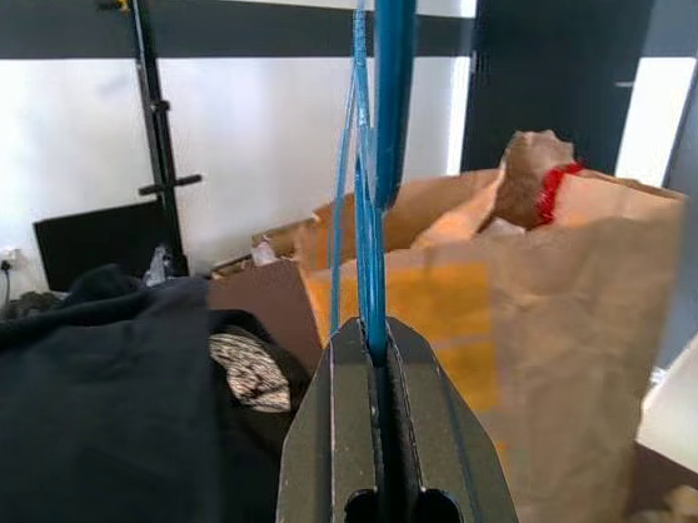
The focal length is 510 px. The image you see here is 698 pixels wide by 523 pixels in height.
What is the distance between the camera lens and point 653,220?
25.0 cm

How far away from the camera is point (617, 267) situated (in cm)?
24.3

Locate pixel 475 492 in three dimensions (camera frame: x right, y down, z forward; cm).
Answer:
(1.7, 3.0, 6.6)

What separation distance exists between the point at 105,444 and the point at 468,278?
8.01 inches

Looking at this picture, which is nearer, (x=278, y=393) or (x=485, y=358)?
(x=485, y=358)

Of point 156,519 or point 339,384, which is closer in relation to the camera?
point 339,384

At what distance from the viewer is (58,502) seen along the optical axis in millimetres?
223

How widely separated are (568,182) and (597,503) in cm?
18.3

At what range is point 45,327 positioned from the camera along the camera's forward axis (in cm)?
33.4

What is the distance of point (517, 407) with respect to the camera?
0.226 metres

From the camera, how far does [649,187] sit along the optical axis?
0.889 ft

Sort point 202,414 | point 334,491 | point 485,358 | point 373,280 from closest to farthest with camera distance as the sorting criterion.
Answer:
point 334,491, point 373,280, point 485,358, point 202,414

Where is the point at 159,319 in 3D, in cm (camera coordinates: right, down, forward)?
(-14.1, 4.3, 36.7)

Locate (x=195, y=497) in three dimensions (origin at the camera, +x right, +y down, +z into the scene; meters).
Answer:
(-0.080, 0.123, 0.257)

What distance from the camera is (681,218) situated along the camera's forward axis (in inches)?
10.14

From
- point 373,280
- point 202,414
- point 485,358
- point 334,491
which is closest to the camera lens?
point 334,491

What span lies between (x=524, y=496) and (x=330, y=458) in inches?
8.00

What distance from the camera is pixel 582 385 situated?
242 mm

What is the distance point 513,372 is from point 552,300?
0.037 meters

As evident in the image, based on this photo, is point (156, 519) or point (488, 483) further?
point (156, 519)

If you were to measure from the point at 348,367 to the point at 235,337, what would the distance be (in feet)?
1.044

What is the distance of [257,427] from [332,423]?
265mm

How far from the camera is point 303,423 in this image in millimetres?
76
